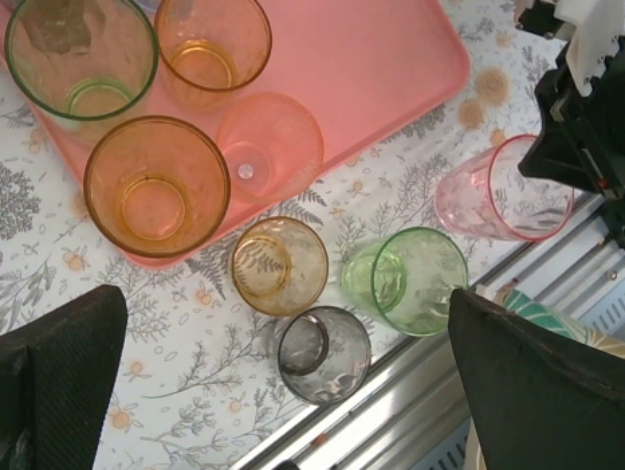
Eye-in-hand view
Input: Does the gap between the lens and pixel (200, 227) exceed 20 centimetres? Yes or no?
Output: Yes.
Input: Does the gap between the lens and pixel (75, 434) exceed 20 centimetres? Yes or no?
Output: No.
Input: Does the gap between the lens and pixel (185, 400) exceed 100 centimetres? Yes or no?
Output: No.
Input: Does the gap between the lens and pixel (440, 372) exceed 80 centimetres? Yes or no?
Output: No.
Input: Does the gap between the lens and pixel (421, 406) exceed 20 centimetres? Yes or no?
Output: Yes.
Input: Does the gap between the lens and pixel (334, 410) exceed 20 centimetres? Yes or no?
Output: Yes.
